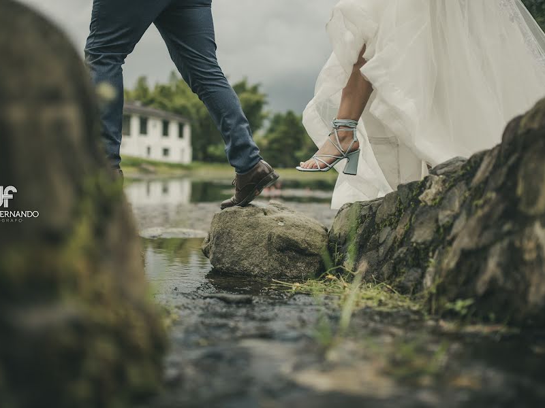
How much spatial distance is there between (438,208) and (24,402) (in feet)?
6.07

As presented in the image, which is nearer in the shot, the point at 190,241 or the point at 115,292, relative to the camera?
the point at 115,292

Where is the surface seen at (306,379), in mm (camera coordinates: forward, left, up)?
(1310, -84, -431)

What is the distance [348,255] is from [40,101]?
213 centimetres

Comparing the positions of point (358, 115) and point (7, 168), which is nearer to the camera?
point (7, 168)

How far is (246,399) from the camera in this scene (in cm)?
120

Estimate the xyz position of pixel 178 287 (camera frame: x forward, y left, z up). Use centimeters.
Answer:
(280, 50, -44)

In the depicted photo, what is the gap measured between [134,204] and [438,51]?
7.10m

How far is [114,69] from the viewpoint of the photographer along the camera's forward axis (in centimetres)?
307

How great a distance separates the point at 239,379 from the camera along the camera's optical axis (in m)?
1.31

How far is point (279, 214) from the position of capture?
3.45 metres

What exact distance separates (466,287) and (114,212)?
1211 mm

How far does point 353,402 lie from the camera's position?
3.83 ft

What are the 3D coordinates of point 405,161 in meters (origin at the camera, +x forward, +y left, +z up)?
(3.64, -0.90, 0.29)

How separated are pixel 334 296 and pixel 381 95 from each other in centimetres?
124

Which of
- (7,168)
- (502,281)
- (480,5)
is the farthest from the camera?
(480,5)

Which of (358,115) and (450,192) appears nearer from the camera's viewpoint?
(450,192)

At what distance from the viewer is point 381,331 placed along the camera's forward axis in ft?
5.70

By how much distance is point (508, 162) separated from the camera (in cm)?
183

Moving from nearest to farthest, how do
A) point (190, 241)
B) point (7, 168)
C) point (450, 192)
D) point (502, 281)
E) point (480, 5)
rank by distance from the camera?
point (7, 168), point (502, 281), point (450, 192), point (480, 5), point (190, 241)

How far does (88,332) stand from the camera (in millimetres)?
1076

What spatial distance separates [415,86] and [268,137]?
56.3 m

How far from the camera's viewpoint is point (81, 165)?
3.89 ft
